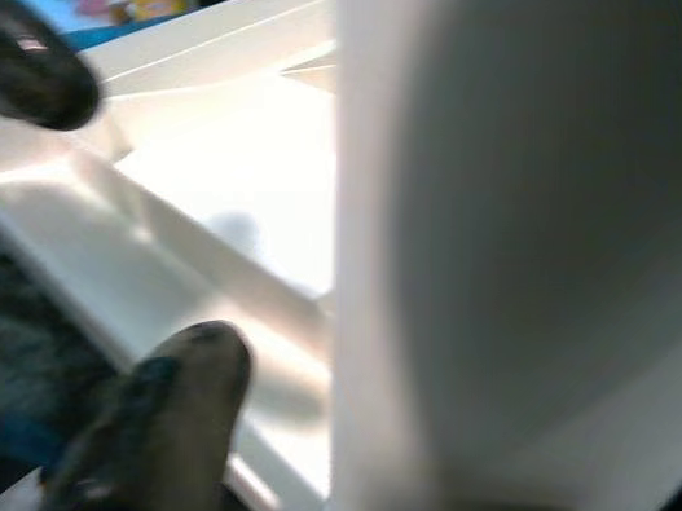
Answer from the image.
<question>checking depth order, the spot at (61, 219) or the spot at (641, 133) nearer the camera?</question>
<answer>The spot at (641, 133)</answer>
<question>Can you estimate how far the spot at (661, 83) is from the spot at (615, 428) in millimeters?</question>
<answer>41 mm</answer>
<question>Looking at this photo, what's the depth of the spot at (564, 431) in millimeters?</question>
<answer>62 mm</answer>
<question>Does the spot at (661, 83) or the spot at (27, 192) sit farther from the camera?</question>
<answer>The spot at (27, 192)</answer>
